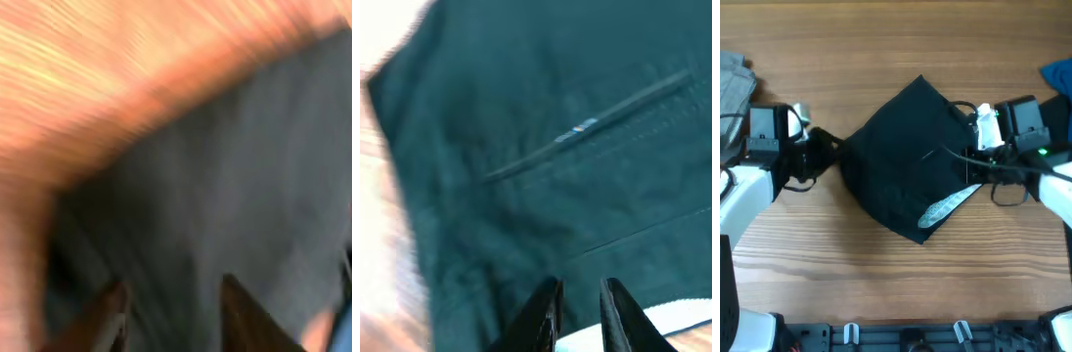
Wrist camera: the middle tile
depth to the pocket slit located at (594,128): 185 millimetres
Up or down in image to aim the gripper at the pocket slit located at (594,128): up
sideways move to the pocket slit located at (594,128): right 7 millimetres
